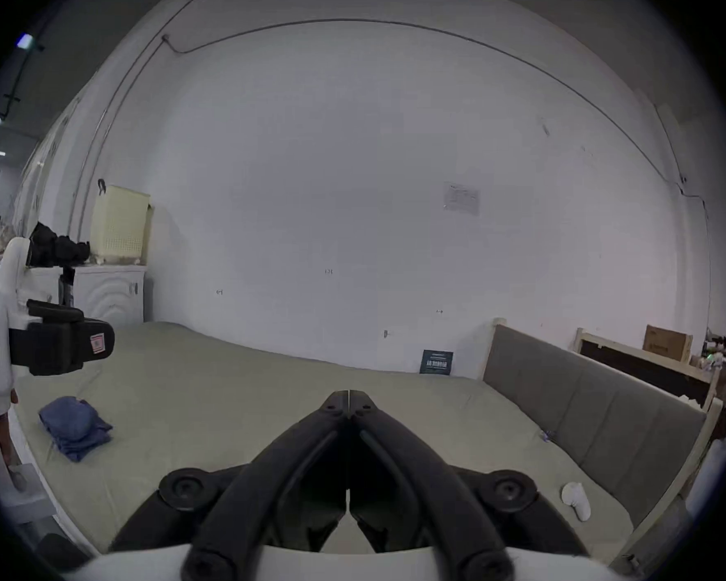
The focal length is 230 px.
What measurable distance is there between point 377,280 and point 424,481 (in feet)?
3.733

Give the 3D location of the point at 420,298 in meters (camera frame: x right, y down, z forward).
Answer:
(0.294, 0.041, 1.180)

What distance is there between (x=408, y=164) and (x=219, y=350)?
1379 millimetres

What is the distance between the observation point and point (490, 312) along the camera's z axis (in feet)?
3.855

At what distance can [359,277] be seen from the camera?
3.867 ft

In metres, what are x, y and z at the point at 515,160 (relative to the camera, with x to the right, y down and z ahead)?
(0.969, -0.811, 1.121)

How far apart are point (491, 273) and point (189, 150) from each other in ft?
6.982

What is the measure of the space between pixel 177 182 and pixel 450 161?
1.780 meters

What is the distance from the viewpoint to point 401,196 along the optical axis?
1.152m

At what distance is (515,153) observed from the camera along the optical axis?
3.664 ft

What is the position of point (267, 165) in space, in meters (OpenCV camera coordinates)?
(-0.547, -0.728, 1.155)

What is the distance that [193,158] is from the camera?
1153mm

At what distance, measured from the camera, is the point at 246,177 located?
3.803ft

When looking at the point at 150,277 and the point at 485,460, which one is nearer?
the point at 485,460

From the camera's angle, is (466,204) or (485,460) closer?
(485,460)

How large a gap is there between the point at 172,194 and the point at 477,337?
2.151 m

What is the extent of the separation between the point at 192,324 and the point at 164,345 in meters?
0.394

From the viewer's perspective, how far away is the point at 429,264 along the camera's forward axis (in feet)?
3.837

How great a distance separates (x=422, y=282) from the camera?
1175 mm

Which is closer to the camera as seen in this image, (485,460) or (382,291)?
(485,460)

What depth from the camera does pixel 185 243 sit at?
1.182 m
